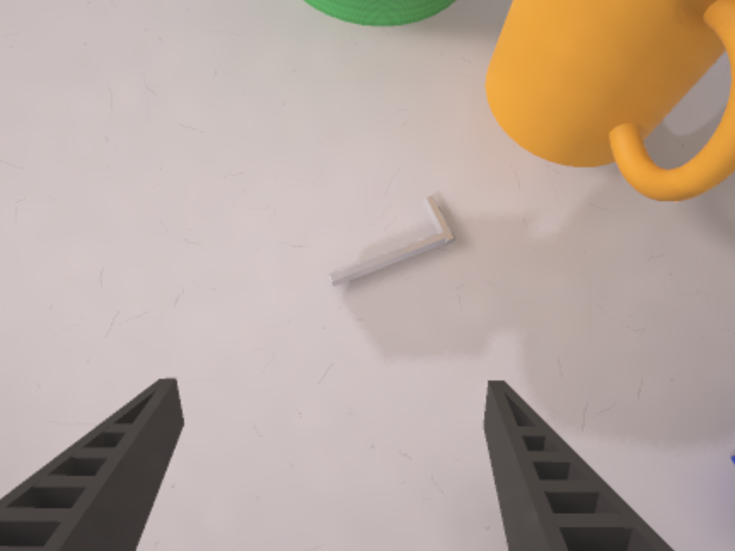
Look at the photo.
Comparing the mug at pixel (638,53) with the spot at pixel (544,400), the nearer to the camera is the mug at pixel (638,53).
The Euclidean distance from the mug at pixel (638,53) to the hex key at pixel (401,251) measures 3.6 inches.
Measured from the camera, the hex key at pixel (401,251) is 7.6 inches away.
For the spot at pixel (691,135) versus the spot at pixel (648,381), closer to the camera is the spot at pixel (648,381).
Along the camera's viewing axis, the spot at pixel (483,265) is 7.8 inches out.
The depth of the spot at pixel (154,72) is 8.6 inches.
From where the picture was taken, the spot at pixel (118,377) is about 7.0 inches away.
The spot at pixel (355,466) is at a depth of 6.8 inches.
